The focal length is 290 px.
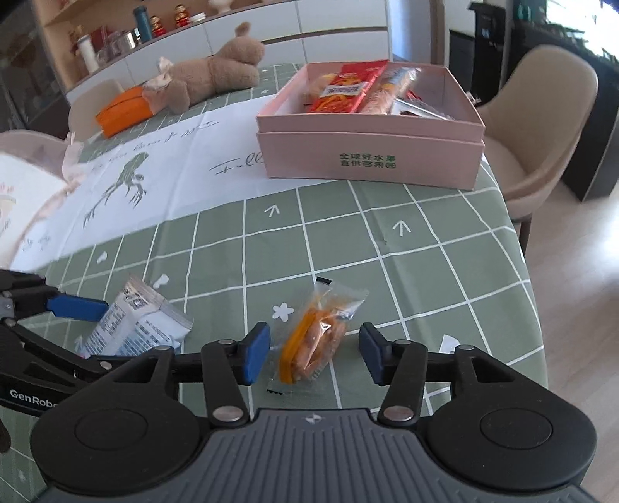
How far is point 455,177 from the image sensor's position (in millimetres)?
226

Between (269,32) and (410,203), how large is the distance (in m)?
1.25

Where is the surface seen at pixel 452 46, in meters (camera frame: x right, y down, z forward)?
(1.038, -1.598, 1.515)

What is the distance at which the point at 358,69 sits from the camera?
0.904ft

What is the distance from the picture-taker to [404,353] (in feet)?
0.28

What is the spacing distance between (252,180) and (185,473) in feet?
0.90

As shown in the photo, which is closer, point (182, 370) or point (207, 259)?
point (182, 370)

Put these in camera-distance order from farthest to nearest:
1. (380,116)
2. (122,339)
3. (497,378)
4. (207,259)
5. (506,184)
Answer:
1. (506,184)
2. (207,259)
3. (380,116)
4. (122,339)
5. (497,378)

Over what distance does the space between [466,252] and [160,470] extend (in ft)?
0.71

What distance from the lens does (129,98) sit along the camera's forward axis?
46.5cm

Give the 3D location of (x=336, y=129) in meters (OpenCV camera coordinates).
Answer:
(0.020, -0.108, 0.218)

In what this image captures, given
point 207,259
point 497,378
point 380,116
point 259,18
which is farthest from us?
point 259,18

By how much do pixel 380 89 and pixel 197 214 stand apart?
23.1 cm

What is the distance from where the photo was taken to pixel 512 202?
0.63m

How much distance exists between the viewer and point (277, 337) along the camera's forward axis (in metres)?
0.17

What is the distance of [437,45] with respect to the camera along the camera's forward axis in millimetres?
2133

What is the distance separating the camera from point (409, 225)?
0.21 meters

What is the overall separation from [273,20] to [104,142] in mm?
944

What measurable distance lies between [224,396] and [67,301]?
0.19m

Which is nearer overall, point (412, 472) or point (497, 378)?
point (412, 472)

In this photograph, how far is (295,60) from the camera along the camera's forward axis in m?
1.10

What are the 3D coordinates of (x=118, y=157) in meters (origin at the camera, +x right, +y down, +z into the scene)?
(-0.349, -0.187, 0.410)

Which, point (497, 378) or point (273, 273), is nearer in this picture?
point (497, 378)
